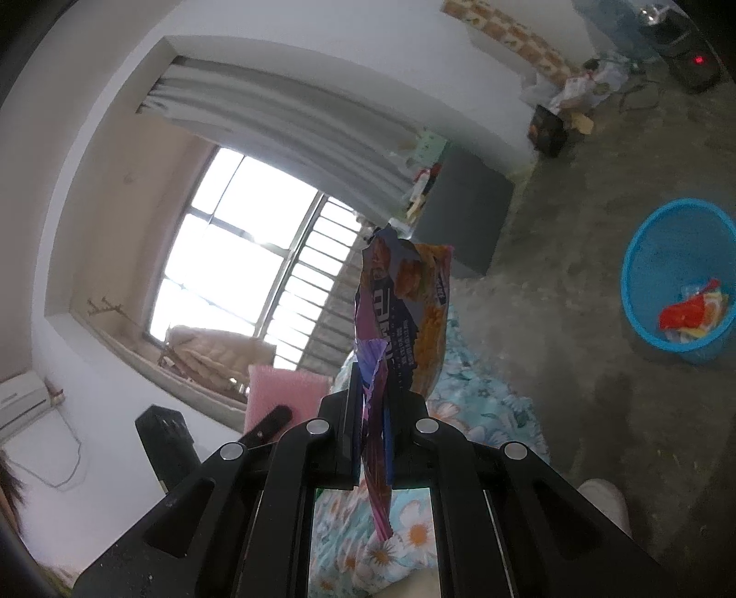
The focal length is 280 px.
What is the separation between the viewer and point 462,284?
147.1 centimetres

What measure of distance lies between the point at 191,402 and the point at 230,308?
1.356m

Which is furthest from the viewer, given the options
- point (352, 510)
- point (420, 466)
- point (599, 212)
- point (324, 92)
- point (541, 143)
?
point (324, 92)

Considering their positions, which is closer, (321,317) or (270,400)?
(270,400)

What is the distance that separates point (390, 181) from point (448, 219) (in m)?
0.482

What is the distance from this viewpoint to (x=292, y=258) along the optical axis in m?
2.515

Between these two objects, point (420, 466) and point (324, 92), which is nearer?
point (420, 466)

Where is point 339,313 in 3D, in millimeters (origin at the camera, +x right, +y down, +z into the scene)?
(-334, 92, 2632)

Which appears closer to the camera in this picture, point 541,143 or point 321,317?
point 541,143

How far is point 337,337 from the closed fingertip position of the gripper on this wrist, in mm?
2566

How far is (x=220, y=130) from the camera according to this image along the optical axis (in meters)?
1.253

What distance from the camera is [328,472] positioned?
6.4 centimetres

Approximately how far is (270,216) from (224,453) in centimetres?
288.2

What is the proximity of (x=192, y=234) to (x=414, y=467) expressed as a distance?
3213 mm

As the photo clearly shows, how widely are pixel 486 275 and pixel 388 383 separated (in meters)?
1.286

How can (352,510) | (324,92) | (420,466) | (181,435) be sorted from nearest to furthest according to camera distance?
(420,466) < (181,435) < (352,510) < (324,92)

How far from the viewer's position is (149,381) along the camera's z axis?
133.6 centimetres

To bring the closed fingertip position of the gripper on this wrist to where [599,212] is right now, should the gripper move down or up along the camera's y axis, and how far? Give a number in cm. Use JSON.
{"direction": "up", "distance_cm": 32.8}

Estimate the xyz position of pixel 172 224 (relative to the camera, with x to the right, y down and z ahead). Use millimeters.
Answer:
(-2180, -847, 2386)

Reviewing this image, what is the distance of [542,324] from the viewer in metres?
0.786

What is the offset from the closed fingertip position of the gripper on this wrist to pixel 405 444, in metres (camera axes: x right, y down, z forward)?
(0.007, 0.004, -0.055)

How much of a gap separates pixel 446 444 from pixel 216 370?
229.8 centimetres

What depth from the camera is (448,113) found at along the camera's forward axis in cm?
113.1

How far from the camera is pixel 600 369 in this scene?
1.656ft

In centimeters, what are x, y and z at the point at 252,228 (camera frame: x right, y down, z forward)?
(-123.4, -75.6, 259.1)

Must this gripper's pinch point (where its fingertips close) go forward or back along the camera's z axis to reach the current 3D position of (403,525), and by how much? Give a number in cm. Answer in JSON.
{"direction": "forward", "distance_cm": 6.3}

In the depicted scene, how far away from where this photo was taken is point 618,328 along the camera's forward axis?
1.627 ft
